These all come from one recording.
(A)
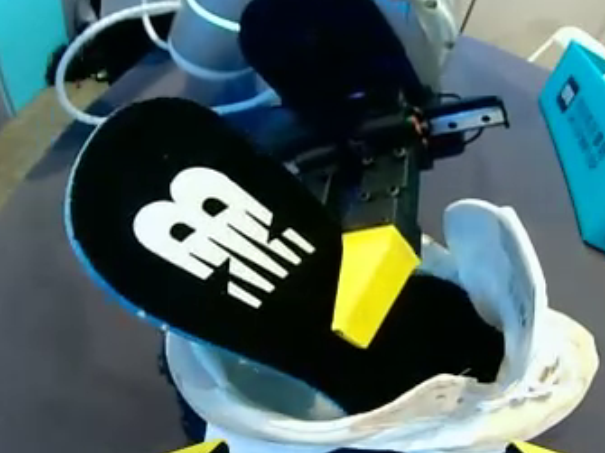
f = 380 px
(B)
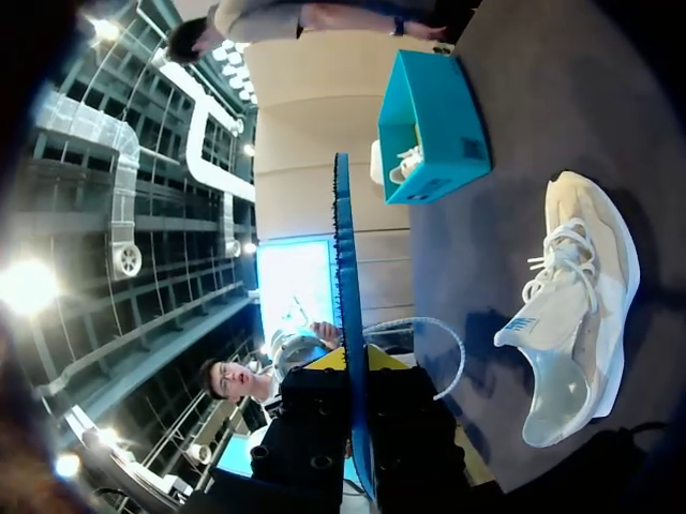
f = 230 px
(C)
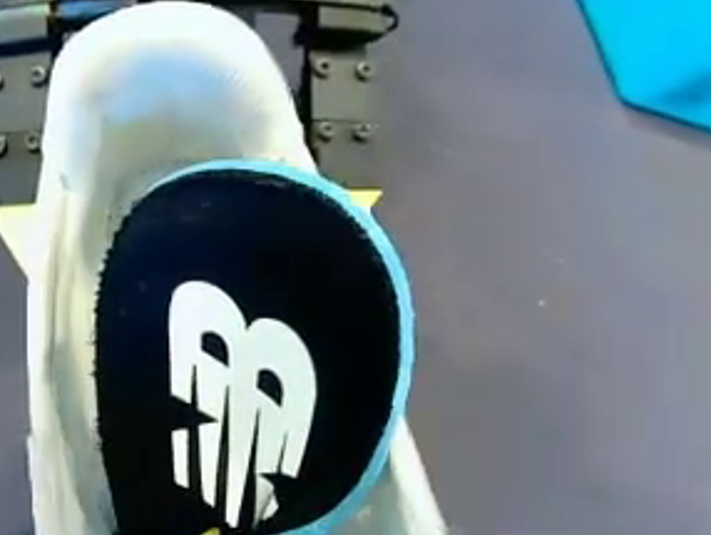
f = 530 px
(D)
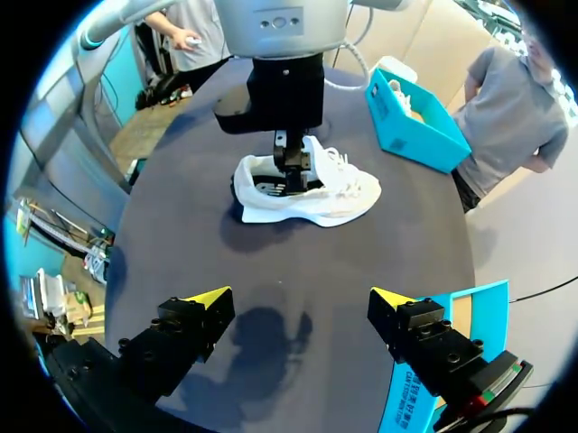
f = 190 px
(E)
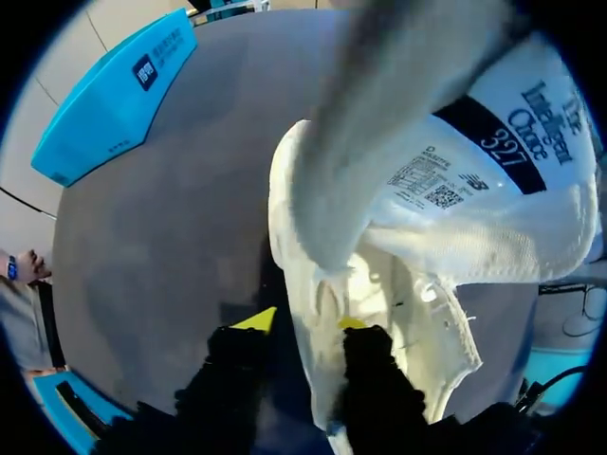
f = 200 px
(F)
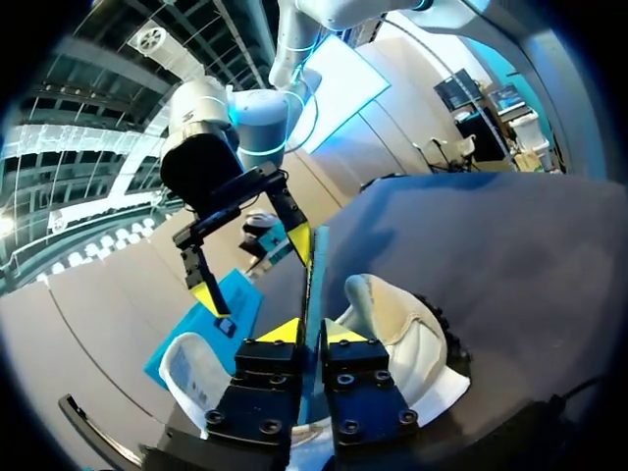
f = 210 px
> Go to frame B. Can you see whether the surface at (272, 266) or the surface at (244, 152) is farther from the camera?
surface at (244, 152)
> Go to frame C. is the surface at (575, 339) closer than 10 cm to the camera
No
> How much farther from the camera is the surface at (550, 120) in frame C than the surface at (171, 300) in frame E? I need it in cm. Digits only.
10.4
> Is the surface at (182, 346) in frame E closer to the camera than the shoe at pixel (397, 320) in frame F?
No
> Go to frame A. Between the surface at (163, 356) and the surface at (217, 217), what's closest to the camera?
surface at (217, 217)
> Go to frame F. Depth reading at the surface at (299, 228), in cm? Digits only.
17.3
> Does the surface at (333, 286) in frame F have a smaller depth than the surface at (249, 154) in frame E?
No
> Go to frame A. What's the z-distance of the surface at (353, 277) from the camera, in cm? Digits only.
12.7
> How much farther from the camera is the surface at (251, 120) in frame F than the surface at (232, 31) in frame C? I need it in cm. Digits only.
19.1
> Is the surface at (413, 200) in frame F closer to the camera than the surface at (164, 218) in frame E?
No
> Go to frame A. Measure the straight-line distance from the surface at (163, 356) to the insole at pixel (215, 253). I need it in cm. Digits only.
18.4
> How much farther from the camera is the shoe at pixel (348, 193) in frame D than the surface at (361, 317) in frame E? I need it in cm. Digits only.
18.2
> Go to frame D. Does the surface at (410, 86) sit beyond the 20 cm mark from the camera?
Yes
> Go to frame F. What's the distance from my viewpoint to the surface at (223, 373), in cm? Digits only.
13.2
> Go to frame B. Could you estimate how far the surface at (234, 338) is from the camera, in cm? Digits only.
573.7
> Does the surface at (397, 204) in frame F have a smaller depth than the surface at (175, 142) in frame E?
No
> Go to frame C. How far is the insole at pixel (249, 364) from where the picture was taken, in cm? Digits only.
10.4
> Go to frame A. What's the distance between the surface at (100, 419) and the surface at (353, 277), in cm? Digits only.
21.1
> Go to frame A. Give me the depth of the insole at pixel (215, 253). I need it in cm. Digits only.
9.8
